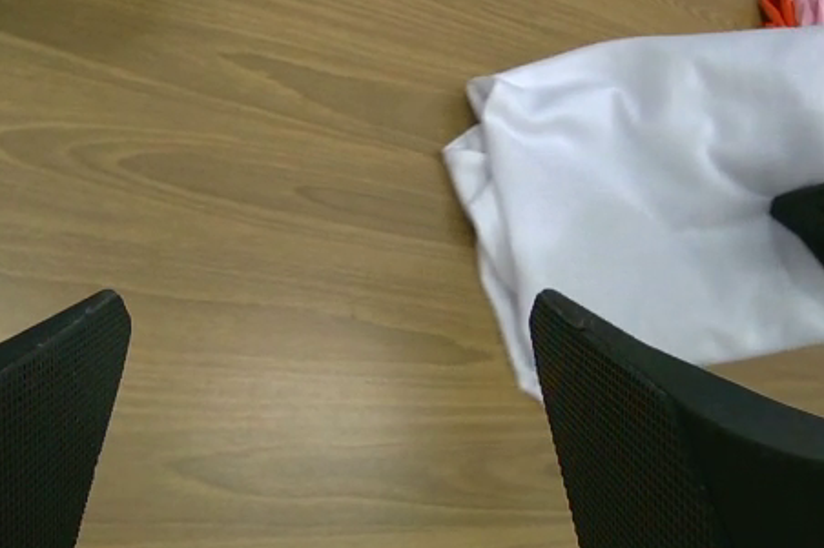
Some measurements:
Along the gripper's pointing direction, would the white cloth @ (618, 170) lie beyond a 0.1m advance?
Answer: Yes.
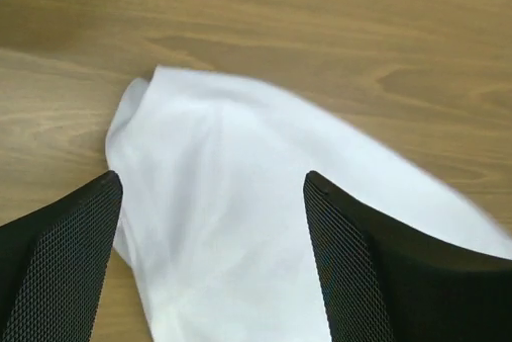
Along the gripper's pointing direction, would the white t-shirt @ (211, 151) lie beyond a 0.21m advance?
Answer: No.
